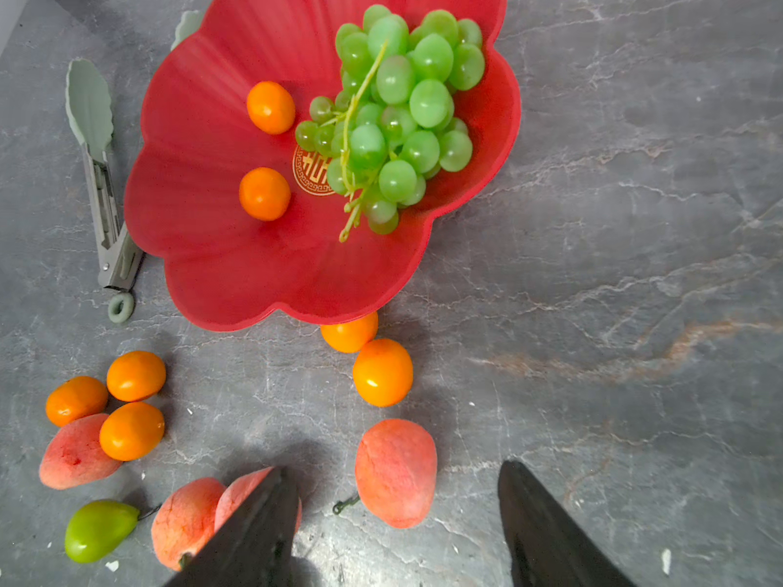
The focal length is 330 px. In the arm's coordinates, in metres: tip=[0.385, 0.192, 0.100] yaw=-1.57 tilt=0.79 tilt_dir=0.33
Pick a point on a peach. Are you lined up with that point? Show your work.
Peach: at (395, 461)
Where the gripper would land if it went straight down: (436, 444)
Gap right in the image: about -0.016 m
Gap up in the image: about -0.006 m
Image right, in the arm's axes = (cos(yaw), sin(yaw)) = (cos(-1.57), sin(-1.57)) = (0.001, -1.000)
Image up, in the arm's axes = (-sin(yaw), cos(yaw)) = (1.000, 0.001)
Move = gap right * image right + gap up * image up = -0.016 * (0.001, -1.000) + (-0.006) * (1.000, 0.001) = (-0.006, 0.016) m
New position = tip + move = (0.385, 0.192) + (-0.006, 0.016) = (0.379, 0.208) m
Length of the move = sqrt((-0.006)^2 + 0.016^2) = 0.017 m
Lined up (within 0.02 m)? 0.017 < 0.02, so yes
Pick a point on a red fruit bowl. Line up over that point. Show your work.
Red fruit bowl: at (245, 267)
Where the gripper would land if it went straight down: (436, 444)
Gap right in the image: about -0.118 m
Gap up in the image: about 0.093 m
Image right, in the arm's axes = (cos(yaw), sin(yaw)) = (cos(-1.57), sin(-1.57)) = (0.001, -1.000)
Image up, in the arm's axes = (-sin(yaw), cos(yaw)) = (1.000, 0.001)
Move = gap right * image right + gap up * image up = -0.118 * (0.001, -1.000) + 0.093 * (1.000, 0.001) = (0.093, 0.118) m
New position = tip + move = (0.385, 0.192) + (0.093, 0.118) = (0.478, 0.310) m
Length of the move = sqrt(0.093^2 + 0.118^2) = 0.150 m
Lined up before the move (within 0.02 m)? 0.150 >= 0.02, so no
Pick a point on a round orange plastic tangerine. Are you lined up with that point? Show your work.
Round orange plastic tangerine: at (271, 106)
Where the gripper would land if it went straight down: (436, 444)
Gap right in the image: about -0.108 m
Gap up in the image: about 0.204 m
Image right, in the arm's axes = (cos(yaw), sin(yaw)) = (cos(-1.57), sin(-1.57)) = (0.001, -1.000)
Image up, in the arm's axes = (-sin(yaw), cos(yaw)) = (1.000, 0.001)
Move = gap right * image right + gap up * image up = -0.108 * (0.001, -1.000) + 0.204 * (1.000, 0.001) = (0.204, 0.108) m
New position = tip + move = (0.385, 0.192) + (0.204, 0.108) = (0.589, 0.300) m
Length of the move = sqrt(0.204^2 + 0.108^2) = 0.231 m
Lined up (within 0.02 m)? 0.231 >= 0.02, so no
